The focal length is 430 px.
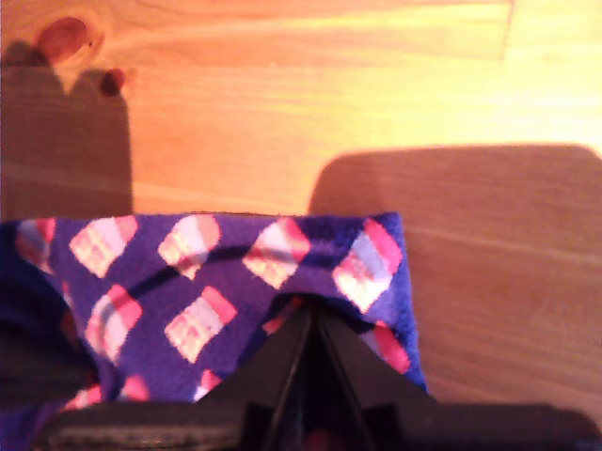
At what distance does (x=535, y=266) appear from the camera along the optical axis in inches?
4.49

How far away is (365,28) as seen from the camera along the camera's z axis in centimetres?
13.5

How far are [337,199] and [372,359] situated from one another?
5.8 cm

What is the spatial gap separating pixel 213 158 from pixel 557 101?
0.364ft

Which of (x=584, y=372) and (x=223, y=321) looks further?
(x=223, y=321)

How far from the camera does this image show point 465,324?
121 millimetres

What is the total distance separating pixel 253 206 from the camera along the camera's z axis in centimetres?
15.2

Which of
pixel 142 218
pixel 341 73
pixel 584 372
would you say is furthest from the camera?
pixel 142 218

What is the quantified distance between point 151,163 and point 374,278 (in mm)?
103

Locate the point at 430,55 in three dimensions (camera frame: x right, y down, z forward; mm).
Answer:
(36, -50, 126)

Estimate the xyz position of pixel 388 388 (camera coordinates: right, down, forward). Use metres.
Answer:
(0.016, 0.032, 0.083)

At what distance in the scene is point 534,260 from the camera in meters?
0.114

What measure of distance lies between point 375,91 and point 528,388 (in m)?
0.095

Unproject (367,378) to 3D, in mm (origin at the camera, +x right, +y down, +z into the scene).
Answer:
(12, 31, 87)

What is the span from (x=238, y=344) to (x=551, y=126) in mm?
116

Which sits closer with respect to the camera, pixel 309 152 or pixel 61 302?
pixel 309 152

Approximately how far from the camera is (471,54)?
121 millimetres

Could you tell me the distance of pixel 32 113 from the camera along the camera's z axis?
20.5 cm

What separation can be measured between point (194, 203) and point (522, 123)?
0.113m

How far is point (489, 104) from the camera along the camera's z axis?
0.119 m

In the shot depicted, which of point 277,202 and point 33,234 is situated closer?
point 277,202

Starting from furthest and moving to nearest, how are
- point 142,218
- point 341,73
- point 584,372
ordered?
point 142,218 > point 341,73 > point 584,372

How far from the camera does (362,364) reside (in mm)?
92
